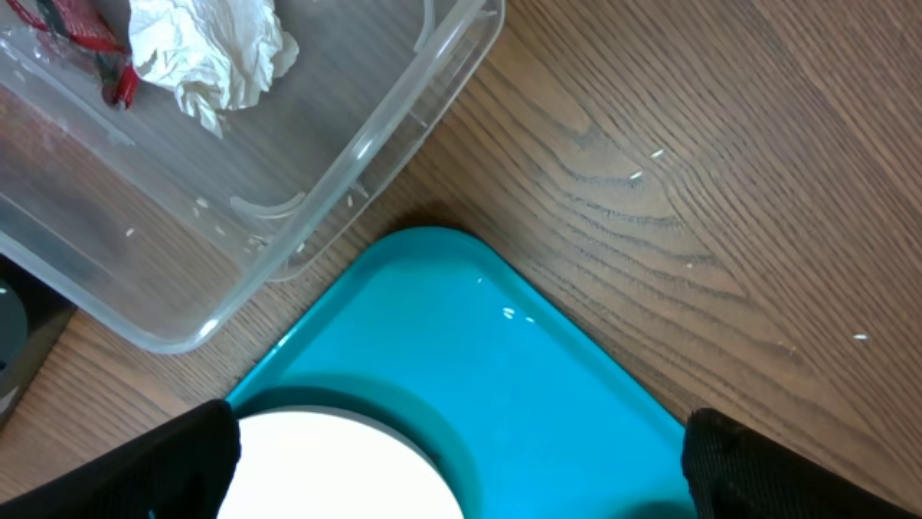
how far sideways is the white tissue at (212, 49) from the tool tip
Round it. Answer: 4 in to the left.
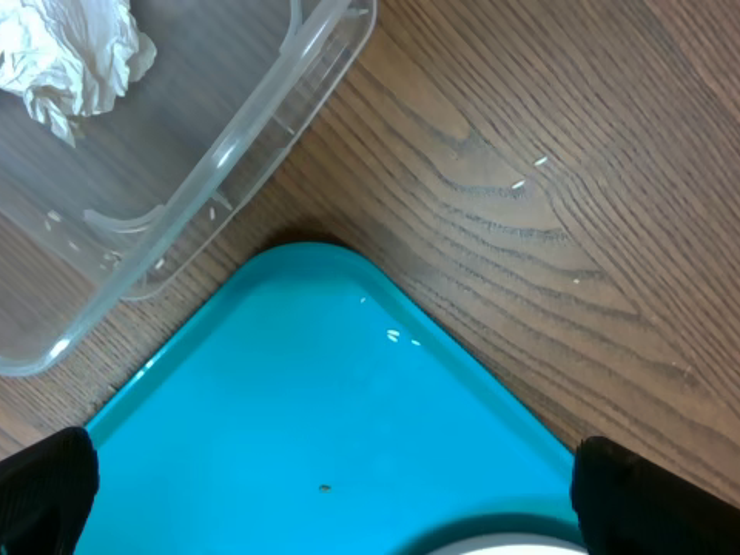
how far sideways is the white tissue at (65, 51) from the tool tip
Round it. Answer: 4 in to the left.
